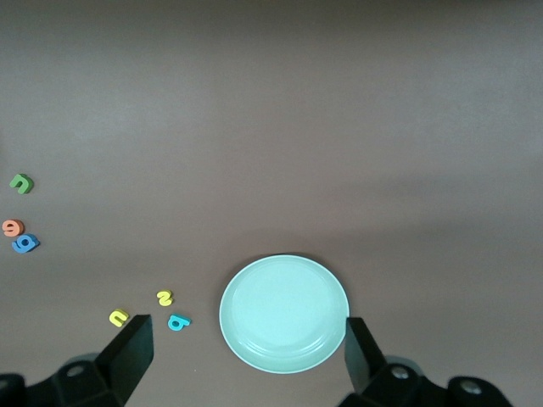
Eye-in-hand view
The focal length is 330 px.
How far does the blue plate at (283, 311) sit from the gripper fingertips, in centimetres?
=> 37.2
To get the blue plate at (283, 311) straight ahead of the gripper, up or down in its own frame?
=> down
